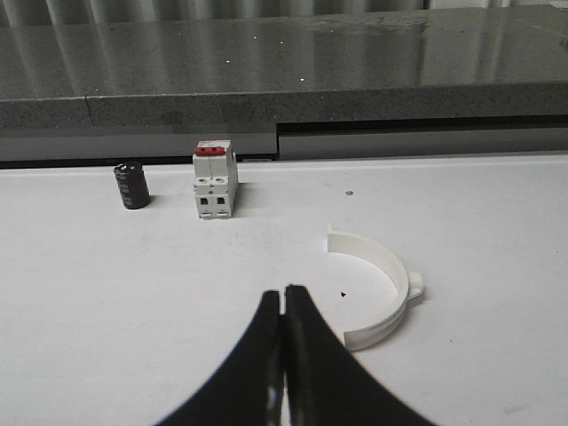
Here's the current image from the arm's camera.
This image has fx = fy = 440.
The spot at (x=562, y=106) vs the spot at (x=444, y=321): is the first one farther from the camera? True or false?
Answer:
True
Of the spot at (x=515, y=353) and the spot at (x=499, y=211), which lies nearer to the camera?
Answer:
The spot at (x=515, y=353)
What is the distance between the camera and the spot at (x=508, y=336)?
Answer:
319 millimeters
